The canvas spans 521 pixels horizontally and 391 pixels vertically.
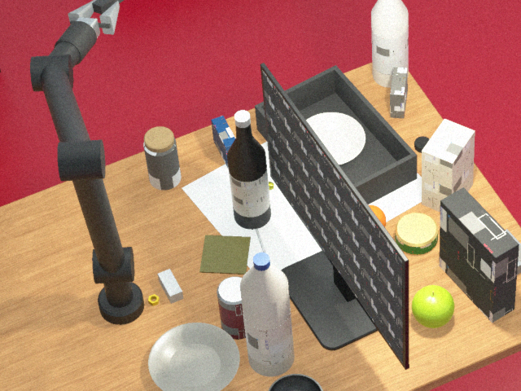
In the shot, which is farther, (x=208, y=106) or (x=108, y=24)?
(x=208, y=106)

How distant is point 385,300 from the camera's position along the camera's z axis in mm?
3404

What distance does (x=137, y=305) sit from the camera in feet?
12.049

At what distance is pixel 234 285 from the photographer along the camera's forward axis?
3.578 m

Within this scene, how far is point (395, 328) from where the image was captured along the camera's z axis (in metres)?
3.420

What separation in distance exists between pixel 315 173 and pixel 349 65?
1.586 meters

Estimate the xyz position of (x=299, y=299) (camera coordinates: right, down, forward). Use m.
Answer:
(0.075, 0.202, 3.685)

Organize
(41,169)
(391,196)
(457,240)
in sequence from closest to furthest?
(457,240) < (391,196) < (41,169)

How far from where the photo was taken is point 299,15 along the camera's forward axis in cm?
516.3

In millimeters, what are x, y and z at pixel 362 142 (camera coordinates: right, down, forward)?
(210, -110, 3908)

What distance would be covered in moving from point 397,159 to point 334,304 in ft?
1.256

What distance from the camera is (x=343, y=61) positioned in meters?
5.044

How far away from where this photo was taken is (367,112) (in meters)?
3.918

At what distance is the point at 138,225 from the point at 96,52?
137.1cm

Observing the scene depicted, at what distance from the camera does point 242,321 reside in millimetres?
3600

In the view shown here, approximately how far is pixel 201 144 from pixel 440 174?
540 millimetres

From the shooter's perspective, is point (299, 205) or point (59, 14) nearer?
point (299, 205)
